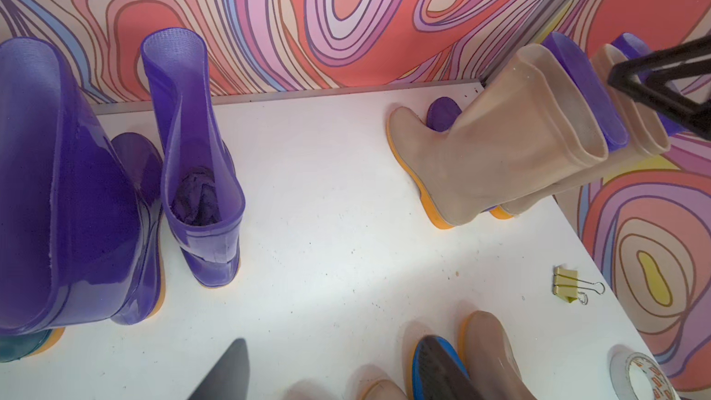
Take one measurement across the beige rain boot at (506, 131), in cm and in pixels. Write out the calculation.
Actual size: about 26.6 cm
Edges: (412, 177), (581, 95)
Apparent size = sqrt((581 - 412)^2 + (177 - 95)^2) = 188 px
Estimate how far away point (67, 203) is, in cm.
17.5
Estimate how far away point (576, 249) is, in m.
0.615
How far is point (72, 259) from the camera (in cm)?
17.0
